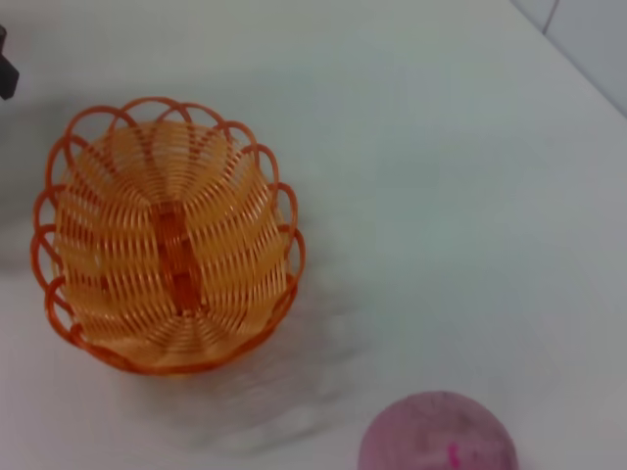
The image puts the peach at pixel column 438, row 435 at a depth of 9.3 in.
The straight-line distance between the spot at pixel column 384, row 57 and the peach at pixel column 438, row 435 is 12.3 in.
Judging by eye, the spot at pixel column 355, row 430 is 11.0 in from the camera.
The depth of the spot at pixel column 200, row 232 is 13.1 in.
